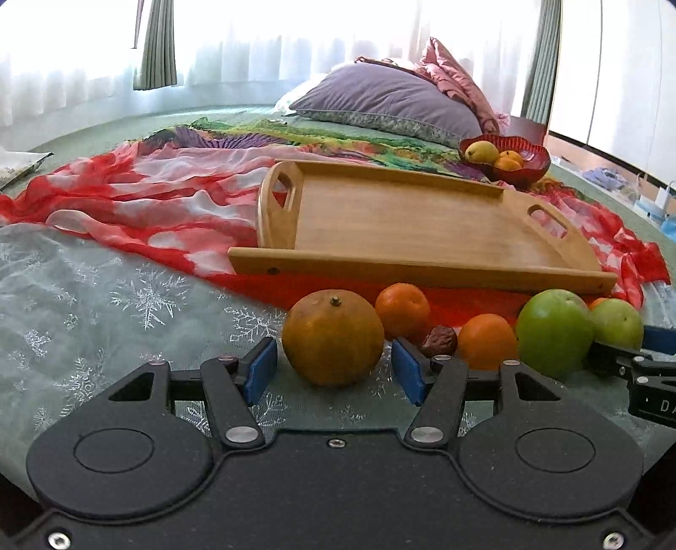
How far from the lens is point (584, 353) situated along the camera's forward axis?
14.3 centimetres

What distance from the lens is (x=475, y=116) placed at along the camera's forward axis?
0.94 metres

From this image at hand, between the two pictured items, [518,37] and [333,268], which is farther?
[518,37]

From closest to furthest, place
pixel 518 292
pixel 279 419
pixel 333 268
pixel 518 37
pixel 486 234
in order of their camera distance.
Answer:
pixel 279 419
pixel 333 268
pixel 518 292
pixel 486 234
pixel 518 37

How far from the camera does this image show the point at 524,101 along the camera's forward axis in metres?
1.43

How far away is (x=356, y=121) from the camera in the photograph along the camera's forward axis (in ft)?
3.13

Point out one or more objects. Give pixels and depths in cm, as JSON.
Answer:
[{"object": "snowflake-patterned sheer cloth", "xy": [106, 305], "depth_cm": 17.0}, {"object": "large dull-orange citrus", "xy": [333, 337], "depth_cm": 13.5}, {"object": "wrinkled brown date", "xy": [440, 339], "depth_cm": 16.3}]

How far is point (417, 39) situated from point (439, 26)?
169mm

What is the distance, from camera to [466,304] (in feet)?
0.69

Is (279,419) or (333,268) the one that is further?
(333,268)

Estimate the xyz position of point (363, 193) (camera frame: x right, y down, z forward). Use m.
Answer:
(0.033, -0.087, 0.369)

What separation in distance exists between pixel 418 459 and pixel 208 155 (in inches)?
20.43

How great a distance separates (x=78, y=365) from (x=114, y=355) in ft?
0.09

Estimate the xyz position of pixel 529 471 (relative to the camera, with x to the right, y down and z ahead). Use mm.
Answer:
(37, 39, 42)

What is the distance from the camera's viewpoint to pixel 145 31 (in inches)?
40.65

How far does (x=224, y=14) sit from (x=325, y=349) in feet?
6.04

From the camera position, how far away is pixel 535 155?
1.892 feet

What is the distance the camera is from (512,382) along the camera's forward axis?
7.7 cm
